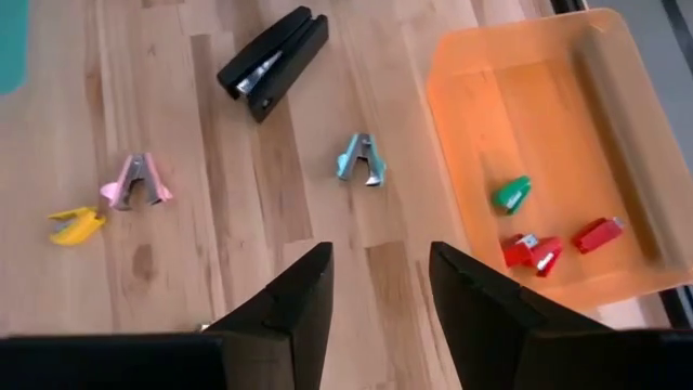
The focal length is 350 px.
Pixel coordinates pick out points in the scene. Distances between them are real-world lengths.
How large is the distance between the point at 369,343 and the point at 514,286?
0.863ft

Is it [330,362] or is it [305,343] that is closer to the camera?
[305,343]

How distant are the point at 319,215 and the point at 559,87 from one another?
296 mm

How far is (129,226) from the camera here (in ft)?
1.04

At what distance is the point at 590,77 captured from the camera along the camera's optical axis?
1.226 ft

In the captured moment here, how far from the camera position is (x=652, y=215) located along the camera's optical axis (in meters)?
0.34

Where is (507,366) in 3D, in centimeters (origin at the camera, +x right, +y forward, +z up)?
(2.8, 6.4, -3.1)

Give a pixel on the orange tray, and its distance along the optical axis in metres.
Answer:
(563, 141), 0.367 metres

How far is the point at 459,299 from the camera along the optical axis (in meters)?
0.08

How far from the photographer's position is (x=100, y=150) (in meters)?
0.33

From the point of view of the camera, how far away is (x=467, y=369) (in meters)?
0.08

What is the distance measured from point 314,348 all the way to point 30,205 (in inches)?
14.56

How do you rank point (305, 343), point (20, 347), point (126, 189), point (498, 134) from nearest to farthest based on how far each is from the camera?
point (20, 347)
point (305, 343)
point (126, 189)
point (498, 134)

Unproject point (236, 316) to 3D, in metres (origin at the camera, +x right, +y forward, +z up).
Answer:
(-0.021, 0.063, -0.022)

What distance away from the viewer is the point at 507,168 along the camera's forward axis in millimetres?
357

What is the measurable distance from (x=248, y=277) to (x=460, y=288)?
268 millimetres

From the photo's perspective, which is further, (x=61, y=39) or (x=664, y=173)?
(x=61, y=39)

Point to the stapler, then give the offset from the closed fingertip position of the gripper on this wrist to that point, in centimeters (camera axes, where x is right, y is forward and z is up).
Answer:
(274, 62), offset (-8.6, 22.4, 14.6)

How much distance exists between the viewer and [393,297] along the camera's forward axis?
0.32 m
